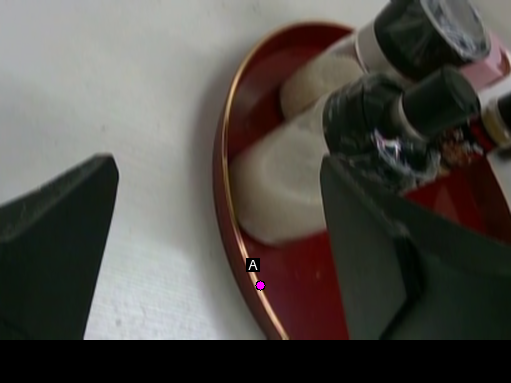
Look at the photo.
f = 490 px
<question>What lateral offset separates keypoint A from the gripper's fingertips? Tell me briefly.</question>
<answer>Just about 0.021 m right.</answer>
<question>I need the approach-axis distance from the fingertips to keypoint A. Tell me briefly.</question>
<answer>0.018 m forward.</answer>
